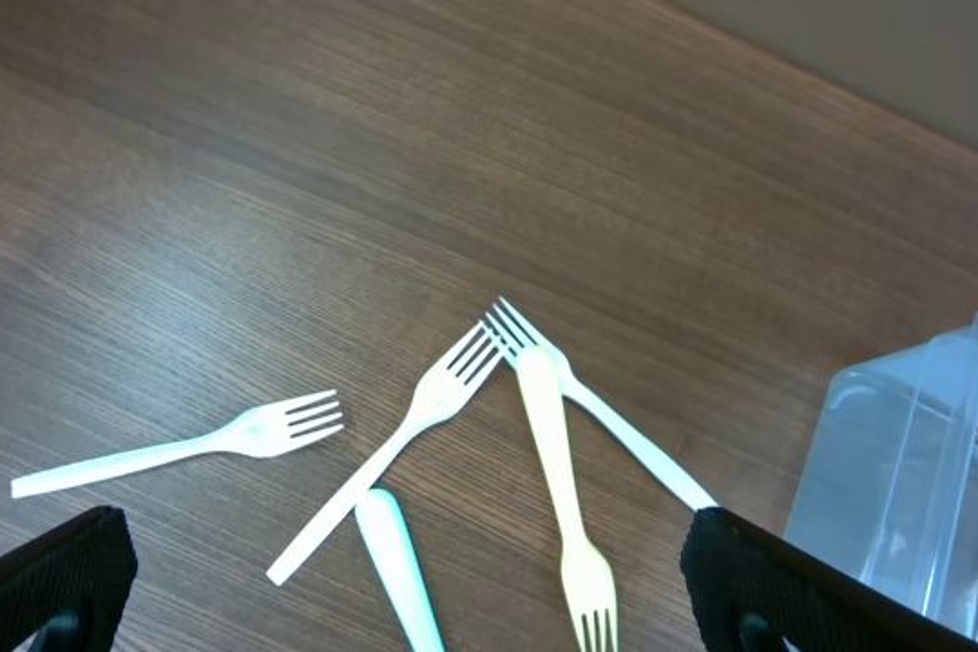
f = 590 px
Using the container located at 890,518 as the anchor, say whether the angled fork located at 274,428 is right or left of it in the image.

left

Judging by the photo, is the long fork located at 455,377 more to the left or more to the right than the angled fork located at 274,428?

right

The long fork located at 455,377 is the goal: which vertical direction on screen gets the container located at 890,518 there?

up

